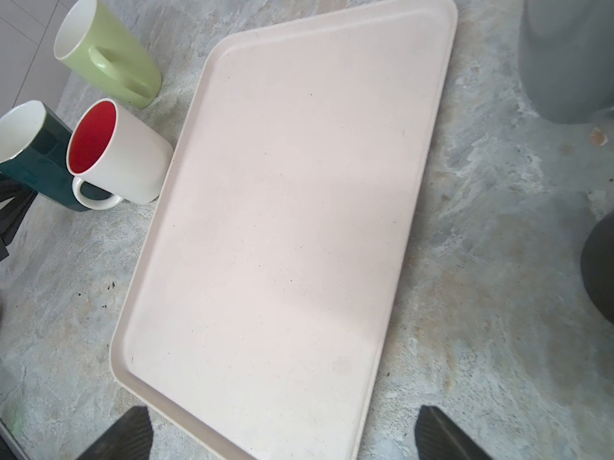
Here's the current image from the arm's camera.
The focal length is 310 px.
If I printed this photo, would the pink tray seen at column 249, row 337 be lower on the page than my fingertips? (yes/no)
no
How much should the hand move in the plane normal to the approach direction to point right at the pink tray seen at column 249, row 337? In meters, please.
0.031 m left and 0.100 m down
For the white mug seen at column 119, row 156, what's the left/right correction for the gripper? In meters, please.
0.176 m left
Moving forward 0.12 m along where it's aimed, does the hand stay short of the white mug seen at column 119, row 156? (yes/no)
yes
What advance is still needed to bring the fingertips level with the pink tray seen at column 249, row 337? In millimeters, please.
144 mm
